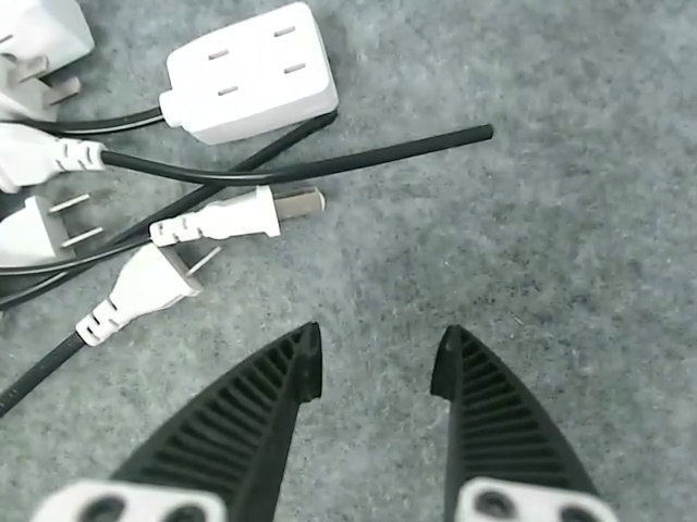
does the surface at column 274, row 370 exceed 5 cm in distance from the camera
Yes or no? yes
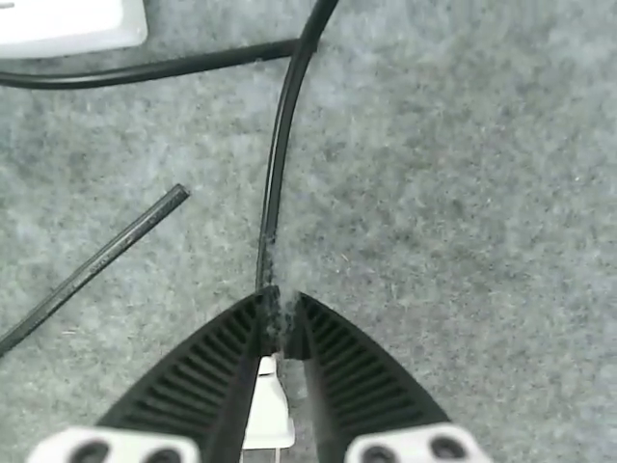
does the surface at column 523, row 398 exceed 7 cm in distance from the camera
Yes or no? yes
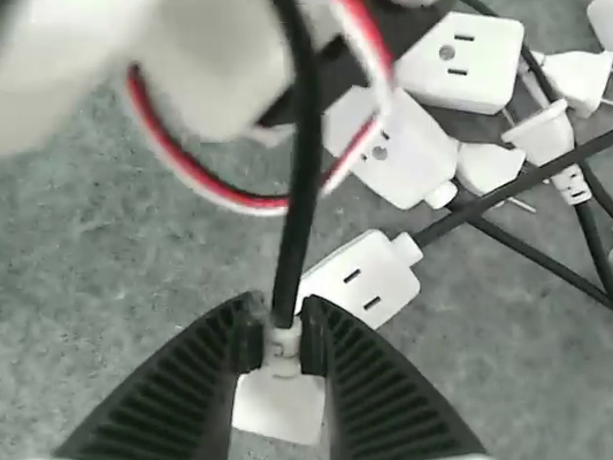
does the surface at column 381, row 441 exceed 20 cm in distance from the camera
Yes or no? no
